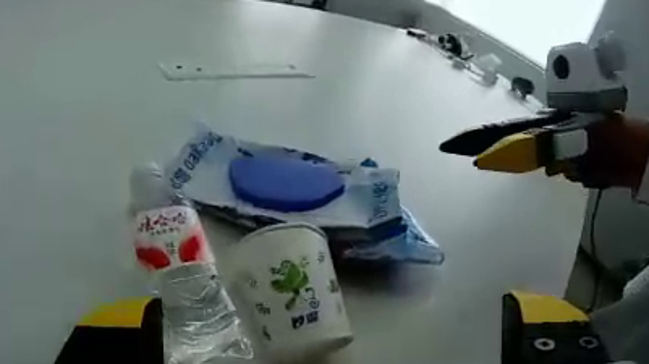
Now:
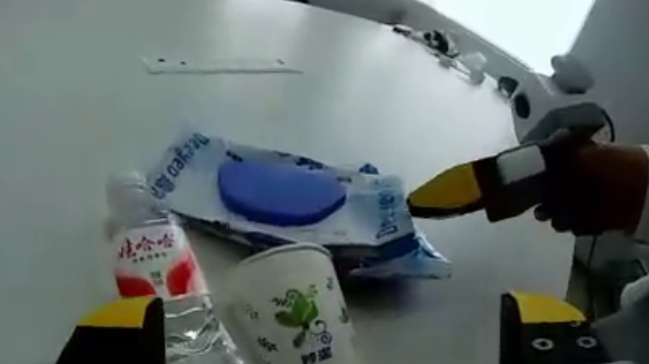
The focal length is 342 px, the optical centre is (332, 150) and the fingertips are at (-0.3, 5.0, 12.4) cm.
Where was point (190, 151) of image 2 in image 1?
[204, 147]
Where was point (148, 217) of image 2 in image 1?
[165, 201]
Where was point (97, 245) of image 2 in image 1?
[119, 228]
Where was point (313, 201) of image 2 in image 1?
[314, 190]
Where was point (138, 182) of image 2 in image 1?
[156, 171]
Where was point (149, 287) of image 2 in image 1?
[163, 256]
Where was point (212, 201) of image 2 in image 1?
[224, 190]
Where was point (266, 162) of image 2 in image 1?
[273, 157]
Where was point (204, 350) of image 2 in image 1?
[207, 308]
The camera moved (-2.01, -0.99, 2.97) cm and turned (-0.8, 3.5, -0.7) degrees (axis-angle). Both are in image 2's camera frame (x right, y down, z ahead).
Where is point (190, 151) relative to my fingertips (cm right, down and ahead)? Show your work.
Same point in image 1: (204, 147)
Lens distortion: small
With the camera's turn undone = (204, 147) rotated by (0.8, -3.5, 0.7) degrees = (180, 140)
Disparity in y = 140 - 151 = -11 px
Pixels from centre = 140 - 150 = -10 px
Depth = (focal length · move down - pixels from centre · move ahead) / disparity = (342 · (-0.99) - (-10) · 2.97) / (-11) = (-338.58 - (-29.7)) / (-11) = -308.88 / (-11) = 28.1 cm
Right of the camera ≈ -12.5 cm
Down from the camera ≈ 0.1 cm
Offset = (right, down, depth) - fingertips = (-12.5, 0.1, 28.1) - (-0.3, 5.0, 12.4) = (-12.2, -4.9, 15.7) cm
Between the fingers? no
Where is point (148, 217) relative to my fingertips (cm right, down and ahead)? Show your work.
Same point in image 1: (165, 201)
Lens distortion: too large to triangulate
Estimated depth ≈ 17.9 cm
Right of the camera ≈ -10.9 cm
Down from the camera ≈ 4.0 cm
Offset = (right, down, depth) - fingertips = (-10.9, 4.0, 17.9) - (-0.3, 5.0, 12.4) = (-10.6, -1.0, 5.5) cm
Between the fingers? no
